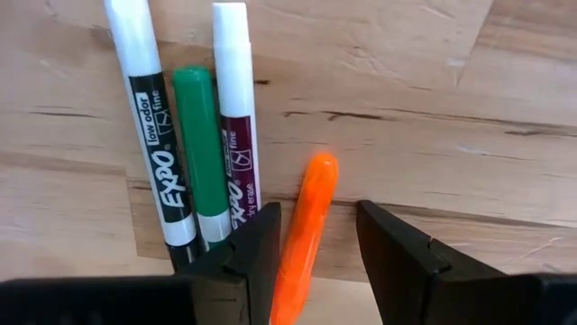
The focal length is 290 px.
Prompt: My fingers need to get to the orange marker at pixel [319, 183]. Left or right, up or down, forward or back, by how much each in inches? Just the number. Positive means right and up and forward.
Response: [-0.1, 0.6, -0.3]

